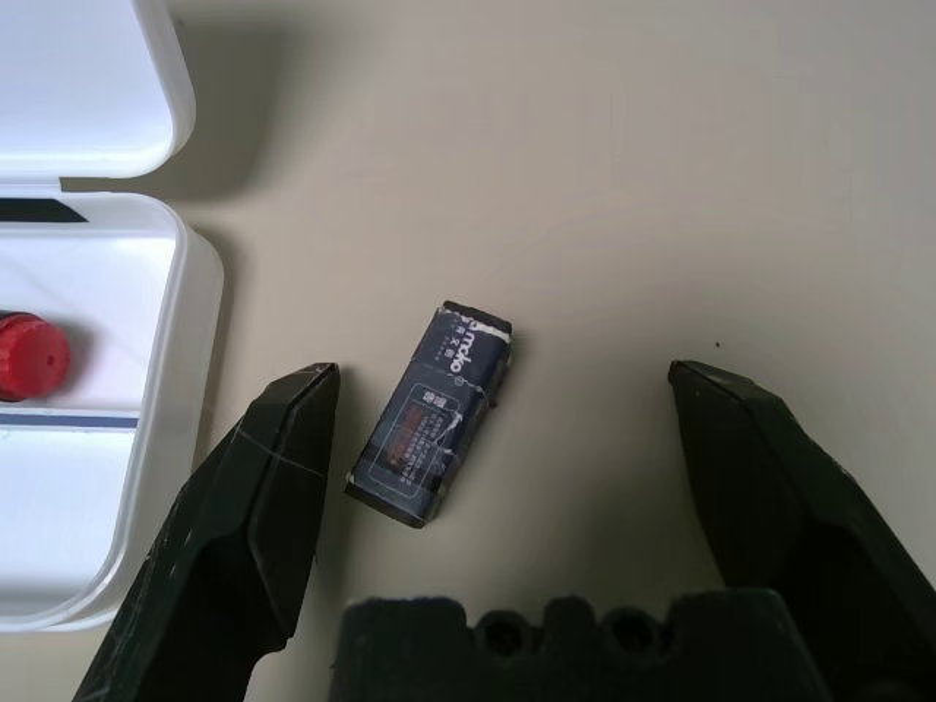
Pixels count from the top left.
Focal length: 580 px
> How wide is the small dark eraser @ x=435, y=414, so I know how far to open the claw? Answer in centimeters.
1.7 cm
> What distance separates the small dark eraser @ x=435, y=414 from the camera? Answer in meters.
0.105 m
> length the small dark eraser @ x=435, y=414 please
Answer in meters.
0.042 m
